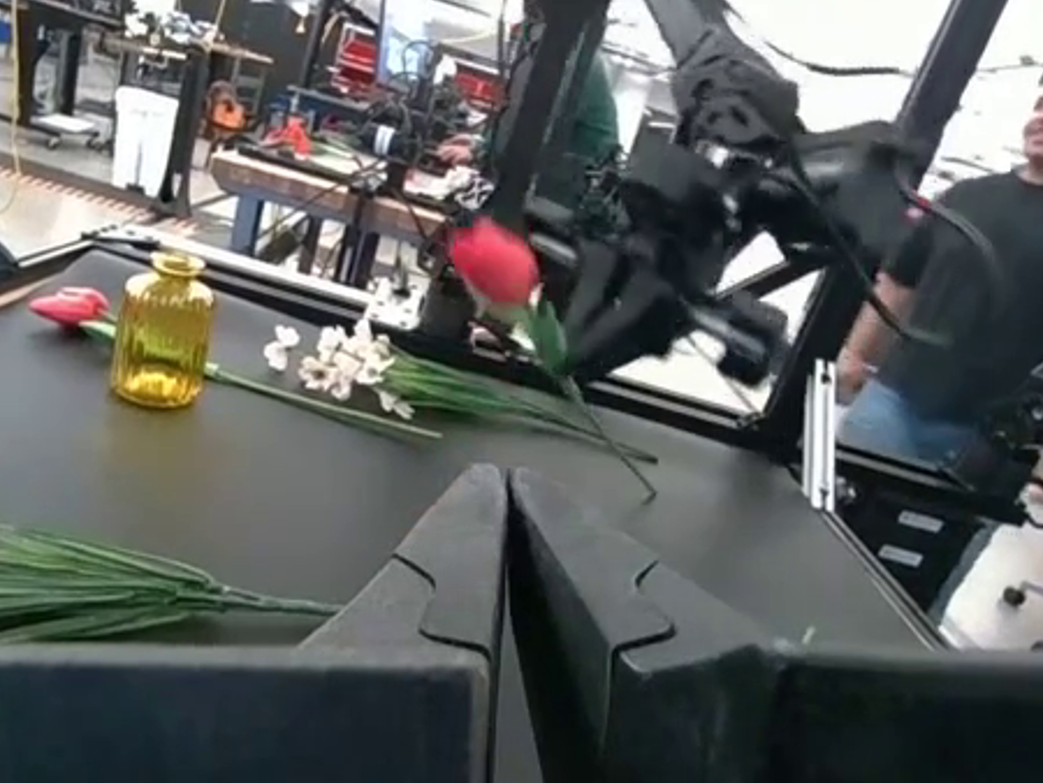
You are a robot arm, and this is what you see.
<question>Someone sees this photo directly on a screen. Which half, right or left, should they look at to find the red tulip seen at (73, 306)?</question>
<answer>left</answer>
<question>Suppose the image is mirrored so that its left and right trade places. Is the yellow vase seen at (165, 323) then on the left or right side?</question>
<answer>right</answer>
